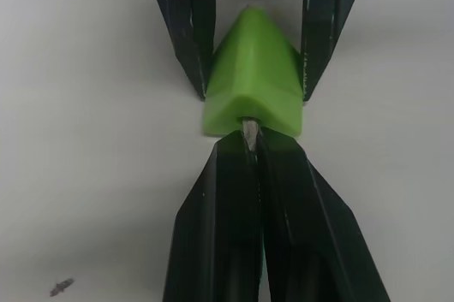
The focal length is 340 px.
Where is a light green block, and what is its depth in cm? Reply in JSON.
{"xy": [253, 84], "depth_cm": 9.5}
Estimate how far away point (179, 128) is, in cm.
11.7
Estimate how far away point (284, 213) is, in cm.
6.1
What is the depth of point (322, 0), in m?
0.09
